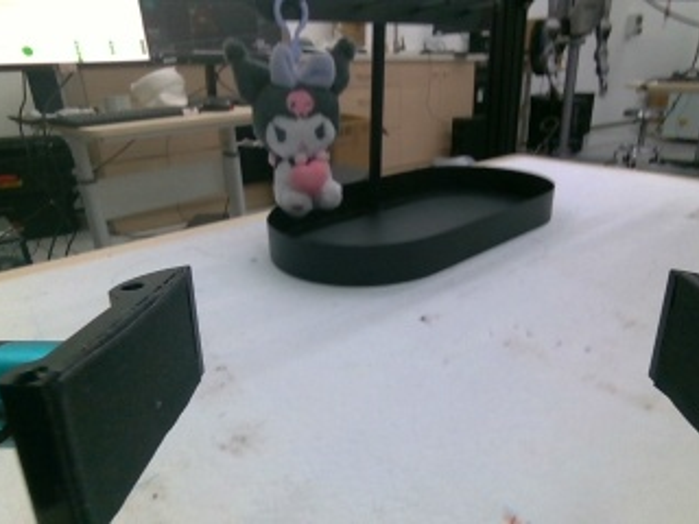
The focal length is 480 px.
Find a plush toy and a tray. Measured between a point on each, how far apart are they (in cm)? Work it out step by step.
Plush toy: pixel (291, 88), depth ≈ 33.9 cm
Tray: pixel (413, 221), depth ≈ 45.1 cm
Difference across the image ≈ 12.9 cm
Depth difference = 45.1 - 33.9 = 11.2 cm
Distance = sqrt(difference across the image^2 + depth difference^2) = sqrt(12.9^2 + 11.2^2) = 17.1 cm
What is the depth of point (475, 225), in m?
0.357
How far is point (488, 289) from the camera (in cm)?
31.4
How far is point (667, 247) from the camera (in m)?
0.379
